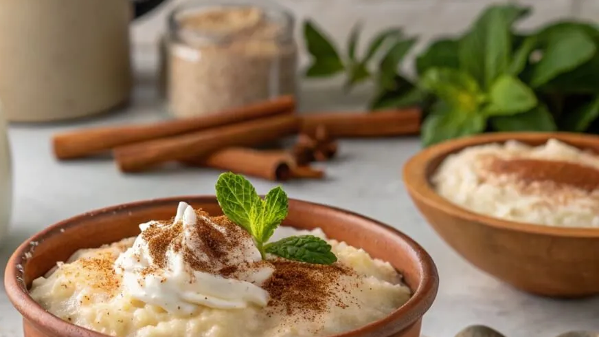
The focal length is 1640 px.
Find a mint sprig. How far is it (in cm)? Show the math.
Position in the image: (268, 220)
Endpoints: (217, 181), (332, 263)
Span in the image = √((332 − 217)² + (263 − 181)²) = 141 px
Physical span ≈ 4.8 cm
Depth = focal length × physical span ÷ span in the image = 1640 × 4.8 ÷ 141 = 55.8 cm
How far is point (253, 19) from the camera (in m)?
0.877
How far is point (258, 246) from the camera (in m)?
0.569
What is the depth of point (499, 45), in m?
0.808
